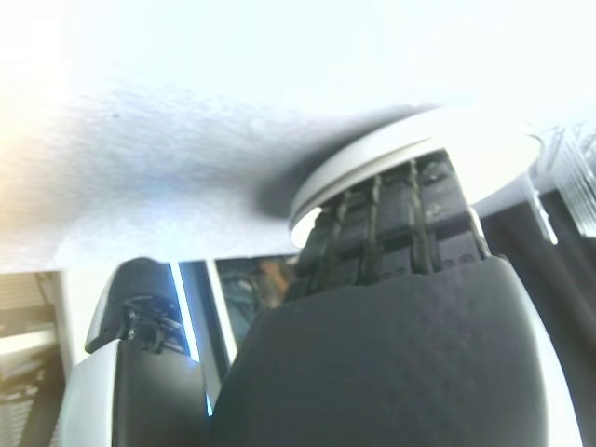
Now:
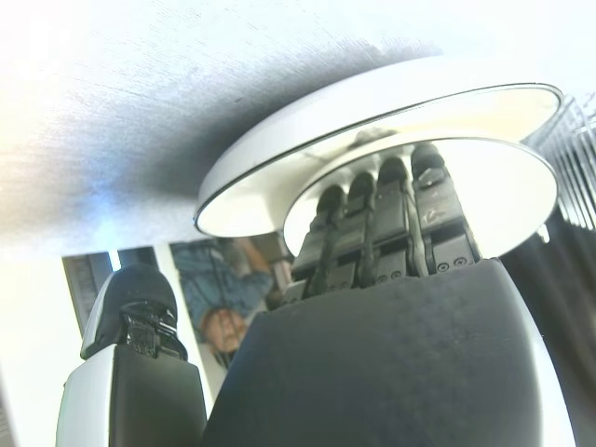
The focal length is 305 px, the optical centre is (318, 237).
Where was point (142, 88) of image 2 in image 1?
[278, 128]
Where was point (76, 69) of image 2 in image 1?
[252, 119]
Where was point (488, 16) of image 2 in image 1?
[480, 73]
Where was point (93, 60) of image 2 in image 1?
[262, 114]
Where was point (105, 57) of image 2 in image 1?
[268, 112]
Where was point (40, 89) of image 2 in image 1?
[229, 130]
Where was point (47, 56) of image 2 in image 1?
[242, 112]
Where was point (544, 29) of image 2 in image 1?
[520, 76]
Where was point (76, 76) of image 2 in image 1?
[250, 123]
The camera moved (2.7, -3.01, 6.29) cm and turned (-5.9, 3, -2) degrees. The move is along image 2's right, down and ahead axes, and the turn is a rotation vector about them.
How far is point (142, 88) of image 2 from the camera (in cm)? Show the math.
In image 1: (278, 128)
Lens distortion: small
Without the rotation = (278, 128) rotated by (5.9, -3, 2) degrees = (264, 88)
Shift in x = 264 - 142 = 122 px
Pixels from centre = 264 - 318 = -54 px
Depth = (focal length × move right - pixels from centre × move ahead) / shift = (305 × 2.7 - (-54) × 6.29) / 122 = (823.5 - (-339.66)) / 122 = 1163.16 / 122 = 9.5 cm
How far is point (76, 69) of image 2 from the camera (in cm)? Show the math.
In image 1: (252, 119)
Lens distortion: small
Without the rotation = (252, 119) rotated by (5.9, -3, 2) degrees = (236, 77)
Shift in x = 236 - 76 = 160 px
Pixels from centre = 236 - 318 = -82 px
Depth = (focal length × move right - pixels from centre × move ahead) / shift = (305 × 2.7 - (-82) × 6.29) / 160 = (823.5 - (-515.78)) / 160 = 1339.28 / 160 = 8.4 cm
